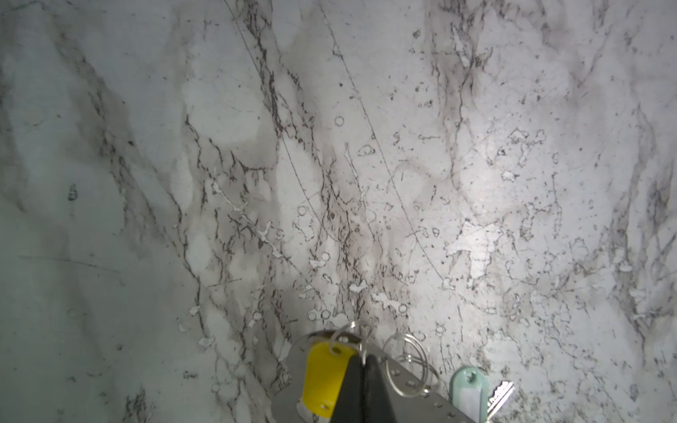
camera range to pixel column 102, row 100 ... 15.8 cm
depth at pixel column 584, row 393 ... 15.1 cm
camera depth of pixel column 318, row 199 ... 15.5 cm
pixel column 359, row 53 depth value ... 15.4 cm
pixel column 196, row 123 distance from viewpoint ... 15.7 cm
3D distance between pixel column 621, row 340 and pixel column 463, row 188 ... 14.2 cm
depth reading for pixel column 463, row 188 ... 15.2 cm
